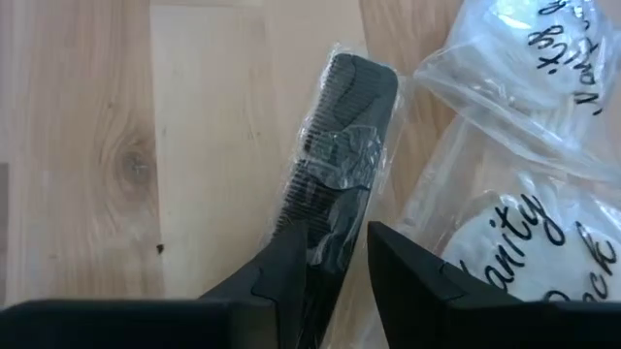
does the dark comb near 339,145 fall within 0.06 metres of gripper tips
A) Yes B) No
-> A) Yes
